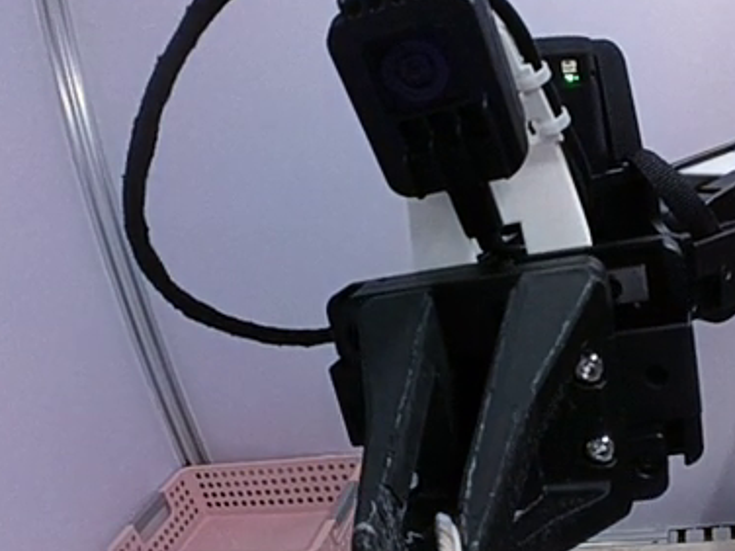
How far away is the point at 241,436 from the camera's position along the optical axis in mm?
923

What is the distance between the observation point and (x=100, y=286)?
86.2 centimetres

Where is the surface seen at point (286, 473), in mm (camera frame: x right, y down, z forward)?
(-110, 259, 884)

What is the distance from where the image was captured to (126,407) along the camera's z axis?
2.842 feet

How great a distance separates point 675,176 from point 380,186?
19.37 inches

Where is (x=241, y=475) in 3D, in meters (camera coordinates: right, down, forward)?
(-0.176, 0.270, 0.910)

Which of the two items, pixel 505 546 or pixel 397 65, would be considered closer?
pixel 505 546

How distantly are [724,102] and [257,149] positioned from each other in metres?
0.492

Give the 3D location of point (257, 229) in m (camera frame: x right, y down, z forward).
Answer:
(-0.129, -0.054, 0.801)

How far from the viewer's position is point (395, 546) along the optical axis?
12.0 centimetres

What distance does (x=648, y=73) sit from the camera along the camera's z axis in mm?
578

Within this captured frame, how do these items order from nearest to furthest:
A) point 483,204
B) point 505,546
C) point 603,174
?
point 505,546 < point 483,204 < point 603,174

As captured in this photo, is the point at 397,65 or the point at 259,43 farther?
the point at 259,43

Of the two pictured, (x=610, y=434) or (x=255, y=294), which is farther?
(x=255, y=294)

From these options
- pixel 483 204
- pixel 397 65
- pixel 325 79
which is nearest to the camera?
pixel 397 65

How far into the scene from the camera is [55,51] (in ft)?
2.661

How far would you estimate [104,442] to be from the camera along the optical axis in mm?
821

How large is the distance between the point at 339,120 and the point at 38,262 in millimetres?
398

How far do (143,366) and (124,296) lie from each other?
0.328 feet

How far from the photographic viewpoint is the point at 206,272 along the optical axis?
85.3 centimetres

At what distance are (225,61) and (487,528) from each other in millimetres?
718

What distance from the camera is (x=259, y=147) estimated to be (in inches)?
30.06

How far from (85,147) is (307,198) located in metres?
0.325
